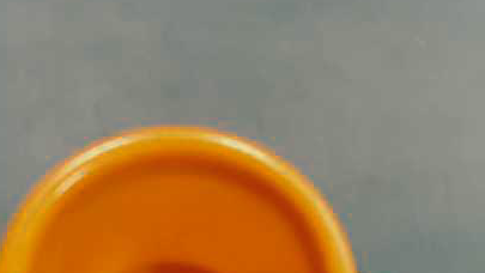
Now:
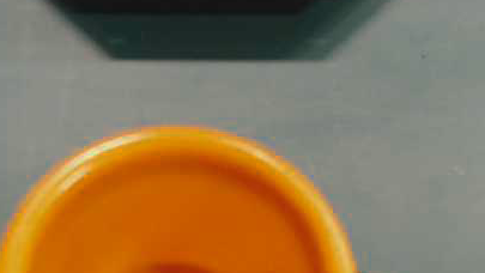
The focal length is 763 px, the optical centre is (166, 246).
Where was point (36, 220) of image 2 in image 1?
moved
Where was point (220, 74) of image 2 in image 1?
out of view
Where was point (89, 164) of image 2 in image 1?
moved
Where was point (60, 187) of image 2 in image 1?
moved
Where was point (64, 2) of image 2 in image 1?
out of view
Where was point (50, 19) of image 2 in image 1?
out of view
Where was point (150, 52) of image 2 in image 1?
out of view
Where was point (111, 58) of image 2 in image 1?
out of view
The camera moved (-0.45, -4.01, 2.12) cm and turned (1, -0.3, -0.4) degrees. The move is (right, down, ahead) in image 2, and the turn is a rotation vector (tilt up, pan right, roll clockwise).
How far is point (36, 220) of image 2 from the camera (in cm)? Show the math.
Same point in image 1: it moved, so can't triangulate
Depth by eye ≈ 11.8 cm
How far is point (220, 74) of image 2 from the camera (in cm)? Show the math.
Same point in image 1: out of view, so can't triangulate
Depth by eye ≈ 24.7 cm
